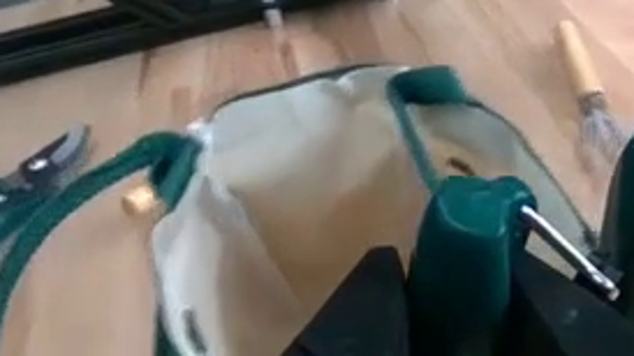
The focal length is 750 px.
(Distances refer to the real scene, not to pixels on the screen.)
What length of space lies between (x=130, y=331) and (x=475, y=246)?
365 mm

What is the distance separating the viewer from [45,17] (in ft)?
2.601

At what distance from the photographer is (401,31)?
61.9 cm

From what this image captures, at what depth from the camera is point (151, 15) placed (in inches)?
26.85

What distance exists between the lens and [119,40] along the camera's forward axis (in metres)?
0.689

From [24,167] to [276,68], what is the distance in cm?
20.2

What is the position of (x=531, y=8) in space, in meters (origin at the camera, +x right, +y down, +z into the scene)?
(0.178, -0.141, 0.604)

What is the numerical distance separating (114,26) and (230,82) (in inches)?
6.62

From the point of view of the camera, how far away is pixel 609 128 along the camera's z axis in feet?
1.496

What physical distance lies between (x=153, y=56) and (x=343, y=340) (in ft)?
2.083

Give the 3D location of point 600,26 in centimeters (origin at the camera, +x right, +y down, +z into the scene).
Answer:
(22.0, -11.7, 55.8)

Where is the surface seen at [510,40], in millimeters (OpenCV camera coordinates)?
(152, -108, 572)

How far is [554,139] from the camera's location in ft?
1.526

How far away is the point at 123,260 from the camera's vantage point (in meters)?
0.472

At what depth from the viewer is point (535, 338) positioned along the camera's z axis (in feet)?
0.258

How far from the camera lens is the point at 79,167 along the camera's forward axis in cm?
56.3

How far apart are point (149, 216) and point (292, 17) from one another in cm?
26.2

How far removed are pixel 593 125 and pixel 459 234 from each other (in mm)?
406
